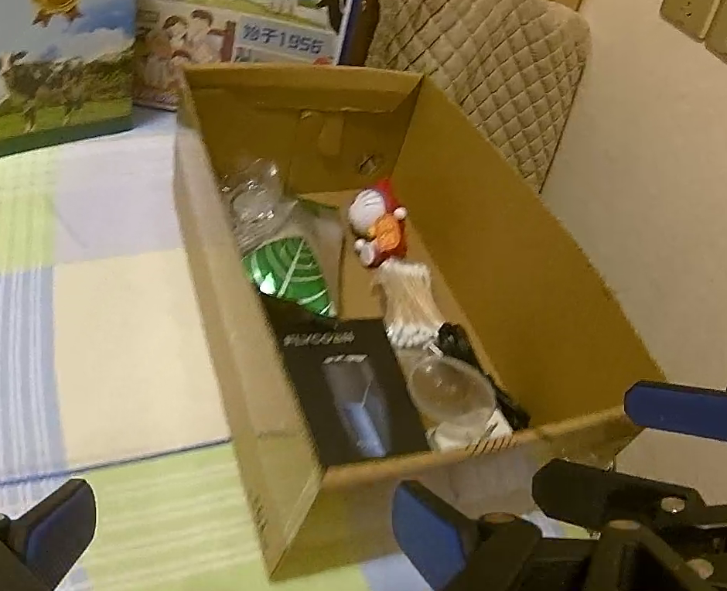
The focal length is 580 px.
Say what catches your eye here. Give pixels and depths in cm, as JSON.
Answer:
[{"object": "cardboard box", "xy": [518, 260], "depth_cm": 40.8}]

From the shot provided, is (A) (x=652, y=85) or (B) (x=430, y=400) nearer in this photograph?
(B) (x=430, y=400)

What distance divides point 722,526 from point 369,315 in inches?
13.45

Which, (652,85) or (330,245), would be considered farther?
(652,85)

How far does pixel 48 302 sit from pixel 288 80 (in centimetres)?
25.2

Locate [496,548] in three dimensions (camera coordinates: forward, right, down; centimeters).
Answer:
(9.1, 2.4, 4.2)

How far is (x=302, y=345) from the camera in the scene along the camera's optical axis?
0.35 meters

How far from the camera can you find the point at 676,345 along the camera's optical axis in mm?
786

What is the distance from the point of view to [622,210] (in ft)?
2.76

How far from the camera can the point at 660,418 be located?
0.691 feet

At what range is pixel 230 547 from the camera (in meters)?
0.29

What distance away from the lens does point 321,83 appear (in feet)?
1.47

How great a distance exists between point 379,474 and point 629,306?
2.548 feet

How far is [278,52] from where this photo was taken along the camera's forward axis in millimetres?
528

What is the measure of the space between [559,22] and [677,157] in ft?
0.83

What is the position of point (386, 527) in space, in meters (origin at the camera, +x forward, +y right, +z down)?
(0.263, 0.014, 0.110)

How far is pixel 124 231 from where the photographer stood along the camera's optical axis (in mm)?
439

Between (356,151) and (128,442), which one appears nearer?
(128,442)
